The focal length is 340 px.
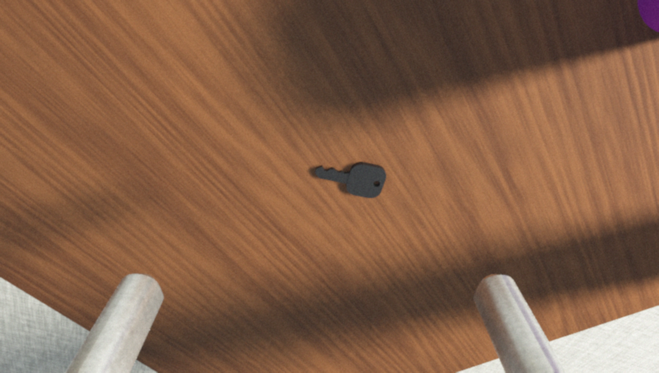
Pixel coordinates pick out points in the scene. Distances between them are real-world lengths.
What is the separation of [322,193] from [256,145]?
0.153 ft

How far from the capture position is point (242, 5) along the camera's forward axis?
14.8cm

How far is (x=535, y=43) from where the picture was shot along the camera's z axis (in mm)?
155

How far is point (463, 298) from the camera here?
0.803 ft

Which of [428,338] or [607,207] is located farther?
[428,338]

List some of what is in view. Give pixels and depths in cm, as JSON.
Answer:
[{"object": "key", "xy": [357, 178], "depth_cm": 18.9}]

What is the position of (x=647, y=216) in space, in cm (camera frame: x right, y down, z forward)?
(19.3, 1.8, 20.5)

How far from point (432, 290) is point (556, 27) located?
17.3 centimetres

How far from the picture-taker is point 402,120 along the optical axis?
0.573 feet

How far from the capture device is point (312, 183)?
0.20 meters

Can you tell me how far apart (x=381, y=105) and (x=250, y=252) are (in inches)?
4.99

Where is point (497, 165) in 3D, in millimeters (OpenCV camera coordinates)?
(94, -12, 188)

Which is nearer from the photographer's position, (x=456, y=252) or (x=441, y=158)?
(x=441, y=158)

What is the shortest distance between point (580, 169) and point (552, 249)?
5.9 cm

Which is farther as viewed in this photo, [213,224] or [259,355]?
[259,355]

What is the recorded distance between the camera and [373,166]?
0.608ft

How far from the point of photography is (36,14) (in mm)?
151

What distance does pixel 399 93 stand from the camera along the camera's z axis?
168mm
